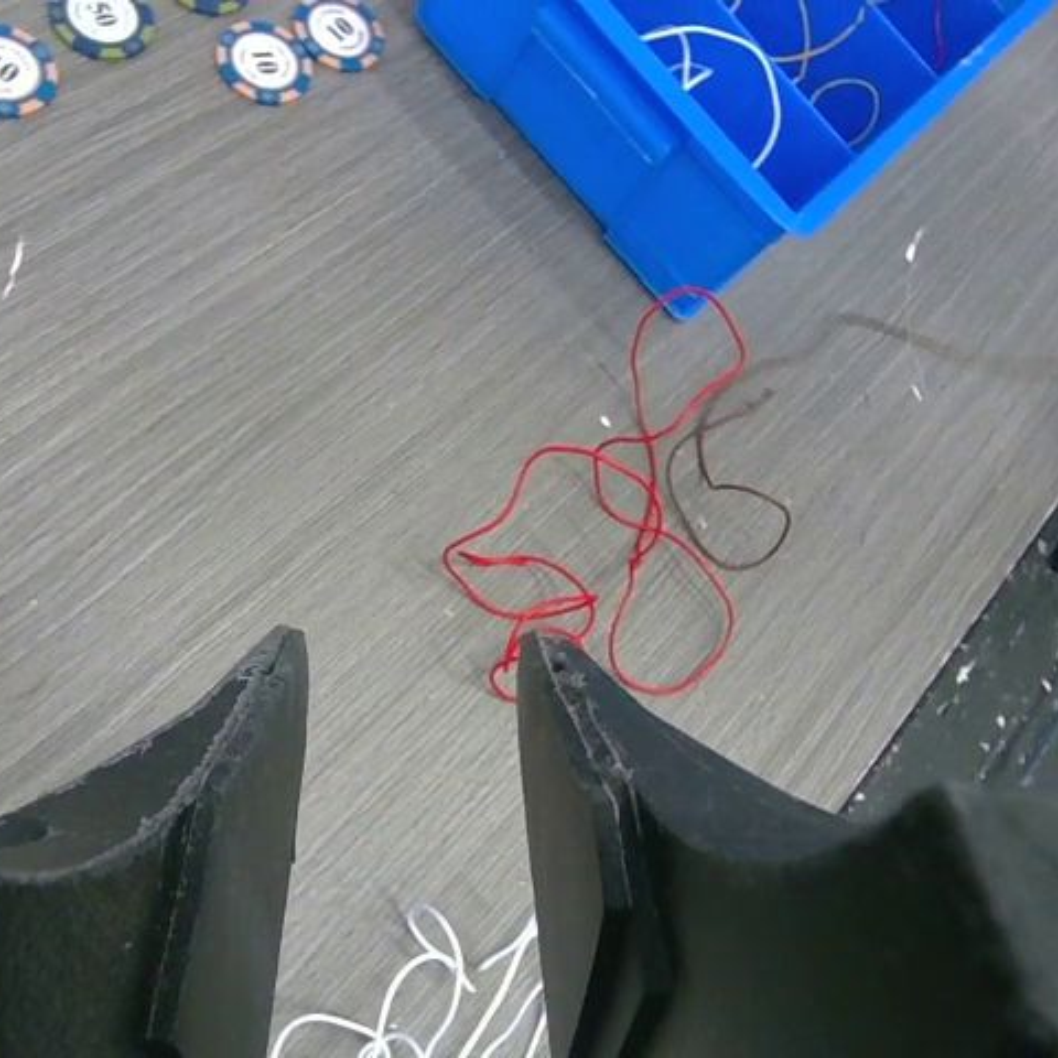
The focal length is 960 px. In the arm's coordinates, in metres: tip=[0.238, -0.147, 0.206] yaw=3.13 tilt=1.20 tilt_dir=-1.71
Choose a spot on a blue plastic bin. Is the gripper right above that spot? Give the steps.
Blue plastic bin: pixel (646, 126)
Where the gripper would land: (248, 747)
Gap right in the image ≈ 0.132 m
Gap up in the image ≈ 0.241 m
Image right, in the arm's axes = (cos(yaw), sin(yaw)) = (cos(3.13), sin(3.13)) = (-1.000, 0.012)
Image up, in the arm's axes = (-sin(yaw), cos(yaw)) = (-0.012, -1.000)
Move = gap right × image right + gap up × image up = 0.132 × (-1.000, 0.012) + 0.241 × (-0.012, -1.000) = (-0.135, -0.239) m
New position = tip + move = (0.238, -0.147) + (-0.135, -0.239) = (0.103, -0.386) m
Length of the move = √((-0.135)² + (-0.239)²) = 0.274 m
Lined up (within 0.02 m)? 0.274 ≥ 0.02, so no
